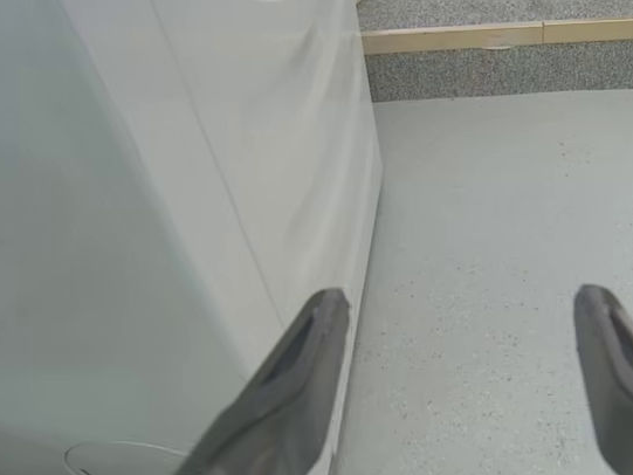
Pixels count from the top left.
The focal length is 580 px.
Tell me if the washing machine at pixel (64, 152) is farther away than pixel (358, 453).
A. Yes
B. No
B
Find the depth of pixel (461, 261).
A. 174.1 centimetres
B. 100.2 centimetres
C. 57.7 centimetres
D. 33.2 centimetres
C
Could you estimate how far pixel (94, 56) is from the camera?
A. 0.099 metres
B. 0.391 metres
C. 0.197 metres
C
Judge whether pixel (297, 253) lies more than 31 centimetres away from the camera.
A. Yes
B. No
A
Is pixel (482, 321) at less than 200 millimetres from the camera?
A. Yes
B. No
B
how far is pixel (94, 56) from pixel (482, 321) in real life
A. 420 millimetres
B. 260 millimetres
A
